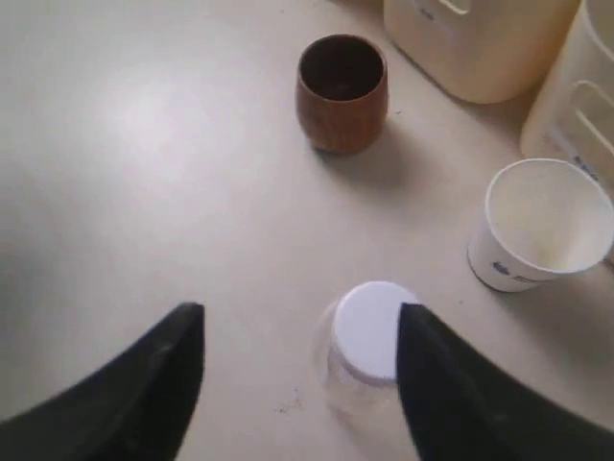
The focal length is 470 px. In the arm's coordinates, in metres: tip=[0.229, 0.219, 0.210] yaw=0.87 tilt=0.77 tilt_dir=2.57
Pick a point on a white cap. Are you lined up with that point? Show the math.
White cap: pixel (369, 331)
Where the gripper would land if lowered straight down: (336, 387)
Error right in the picture ≈ 0.020 m
Error up in the picture ≈ 0.013 m
Picture right, in the arm's axes = (cos(yaw), sin(yaw)) = (cos(0.87), sin(0.87)) = (0.645, 0.764)
Picture up, in the arm's axes = (-sin(yaw), cos(yaw)) = (-0.764, 0.645)
Move = error right × picture right + error up × picture up = 0.020 × (0.645, 0.764) + 0.013 × (-0.764, 0.645) = (0.003, 0.024) m
New position = tip + move = (0.229, 0.219) + (0.003, 0.024) = (0.232, 0.243) m
Distance to move = √(0.003² + 0.024²) = 0.024 m
Lined up (within 0.02 m)? 0.024 ≥ 0.02, so no
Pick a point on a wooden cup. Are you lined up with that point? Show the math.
Wooden cup: pixel (342, 92)
Where the gripper would land if lowered straight down: (336, 387)
Error right in the picture ≈ 0.009 m
Error up in the picture ≈ 0.233 m
Picture right, in the arm's axes = (cos(yaw), sin(yaw)) = (cos(0.87), sin(0.87)) = (0.645, 0.764)
Picture up, in the arm's axes = (-sin(yaw), cos(yaw)) = (-0.764, 0.645)
Move = error right × picture right + error up × picture up = 0.009 × (0.645, 0.764) + 0.233 × (-0.764, 0.645) = (-0.172, 0.157) m
New position = tip + move = (0.229, 0.219) + (-0.172, 0.157) = (0.057, 0.376) m
Distance to move = √((-0.172)² + 0.157²) = 0.233 m
Lined up (within 0.02 m)? 0.233 ≥ 0.02, so no
